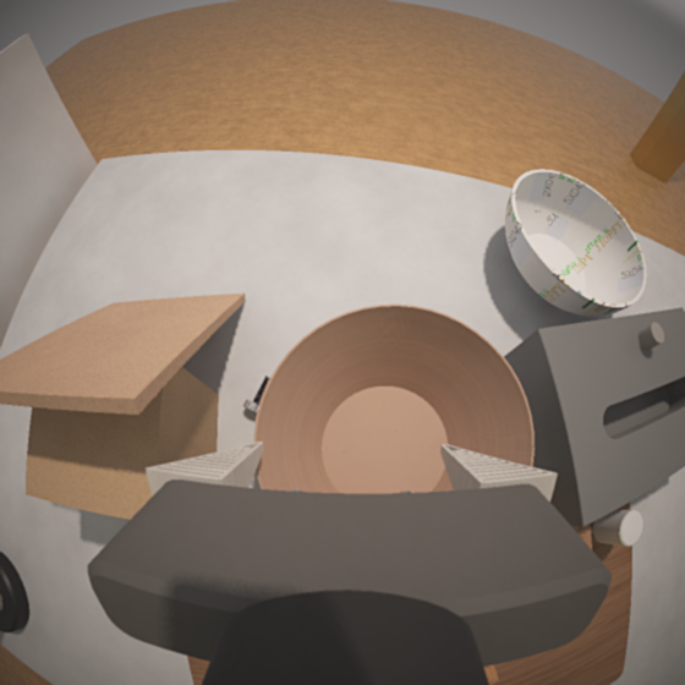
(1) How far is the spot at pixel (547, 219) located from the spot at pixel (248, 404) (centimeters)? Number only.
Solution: 34.5
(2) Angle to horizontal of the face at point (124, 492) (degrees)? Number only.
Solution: 0
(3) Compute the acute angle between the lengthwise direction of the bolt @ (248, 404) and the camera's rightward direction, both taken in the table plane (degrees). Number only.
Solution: 66
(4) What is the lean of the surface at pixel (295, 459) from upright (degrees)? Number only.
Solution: 28
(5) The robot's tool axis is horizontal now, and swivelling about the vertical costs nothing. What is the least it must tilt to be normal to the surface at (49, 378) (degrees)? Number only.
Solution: 40
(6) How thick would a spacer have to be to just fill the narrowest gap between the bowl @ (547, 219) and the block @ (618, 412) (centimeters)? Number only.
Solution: 1.1
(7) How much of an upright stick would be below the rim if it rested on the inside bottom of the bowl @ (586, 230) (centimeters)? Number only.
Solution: 6.2
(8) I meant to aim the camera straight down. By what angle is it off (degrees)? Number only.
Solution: 22
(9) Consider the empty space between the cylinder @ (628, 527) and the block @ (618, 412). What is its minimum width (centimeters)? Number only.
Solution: 2.2
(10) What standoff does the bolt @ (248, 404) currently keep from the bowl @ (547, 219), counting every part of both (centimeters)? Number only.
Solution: 22.0
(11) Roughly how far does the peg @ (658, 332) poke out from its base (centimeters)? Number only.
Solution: 1.6
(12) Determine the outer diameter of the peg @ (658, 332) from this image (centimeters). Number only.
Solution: 1.7
